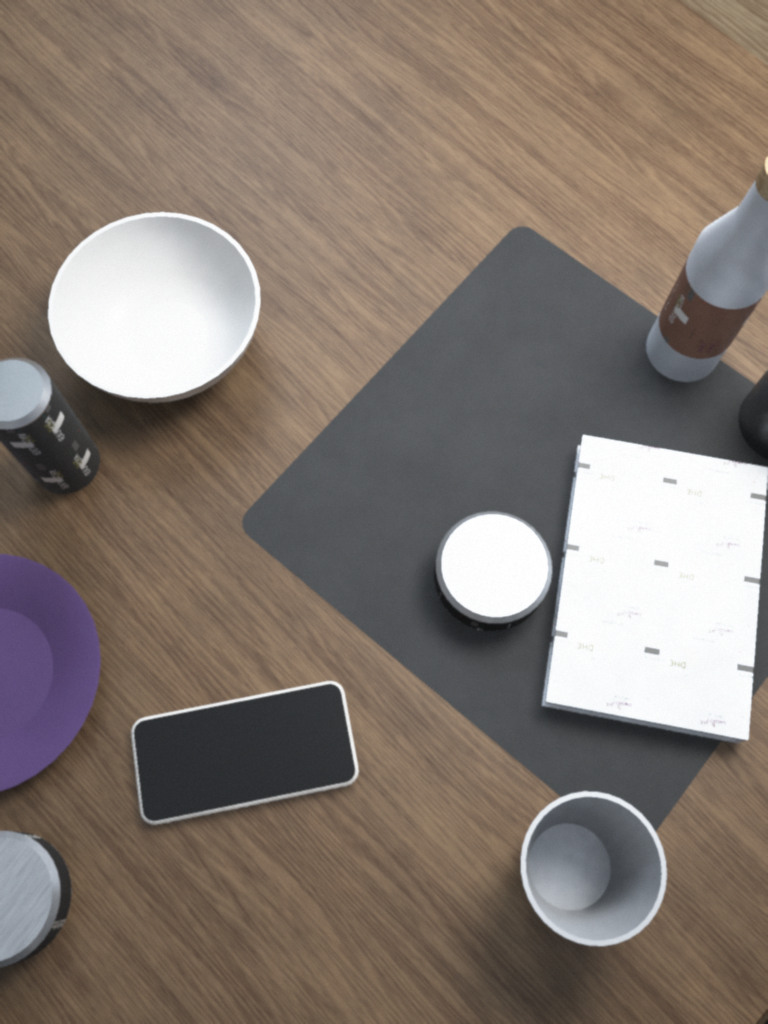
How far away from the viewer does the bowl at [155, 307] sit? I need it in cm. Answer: Looks like 84.2 centimetres.
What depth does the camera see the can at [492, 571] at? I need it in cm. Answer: I'd estimate 73.7 centimetres.
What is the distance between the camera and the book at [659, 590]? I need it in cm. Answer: Estimated at 74.6 centimetres.
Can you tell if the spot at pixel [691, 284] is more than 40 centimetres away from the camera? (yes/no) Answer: yes
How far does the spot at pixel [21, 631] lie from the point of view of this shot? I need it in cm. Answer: The depth is 75.3 centimetres.
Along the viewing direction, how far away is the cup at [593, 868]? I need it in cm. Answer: Roughly 70.0 centimetres.
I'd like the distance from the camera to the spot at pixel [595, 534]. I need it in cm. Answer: The spot at pixel [595, 534] sits about 76.0 centimetres away.
